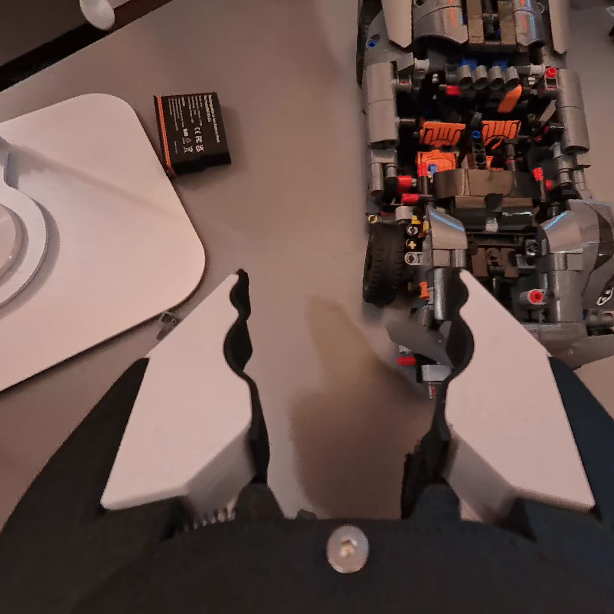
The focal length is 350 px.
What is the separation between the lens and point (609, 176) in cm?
21.2

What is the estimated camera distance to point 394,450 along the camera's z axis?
176 millimetres

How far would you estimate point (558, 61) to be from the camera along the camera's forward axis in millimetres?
180

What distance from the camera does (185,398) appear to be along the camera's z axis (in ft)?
0.266

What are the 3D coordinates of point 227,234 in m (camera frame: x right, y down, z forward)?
(-0.046, -0.044, 0.221)

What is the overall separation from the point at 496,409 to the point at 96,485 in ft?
0.253

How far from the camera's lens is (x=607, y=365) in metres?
0.177

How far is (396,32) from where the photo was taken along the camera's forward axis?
18.2 centimetres

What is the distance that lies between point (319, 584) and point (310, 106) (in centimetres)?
26.8

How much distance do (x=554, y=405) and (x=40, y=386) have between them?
232 millimetres

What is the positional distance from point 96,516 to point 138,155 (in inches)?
9.09

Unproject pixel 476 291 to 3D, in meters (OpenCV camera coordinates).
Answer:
(0.056, -0.005, 0.107)

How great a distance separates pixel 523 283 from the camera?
16.0 cm

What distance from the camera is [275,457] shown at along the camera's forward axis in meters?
0.180

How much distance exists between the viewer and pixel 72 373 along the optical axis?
0.662 feet

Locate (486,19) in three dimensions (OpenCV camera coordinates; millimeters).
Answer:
(91, -145, 165)

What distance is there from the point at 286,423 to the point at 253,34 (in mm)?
280

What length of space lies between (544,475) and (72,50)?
0.375 metres
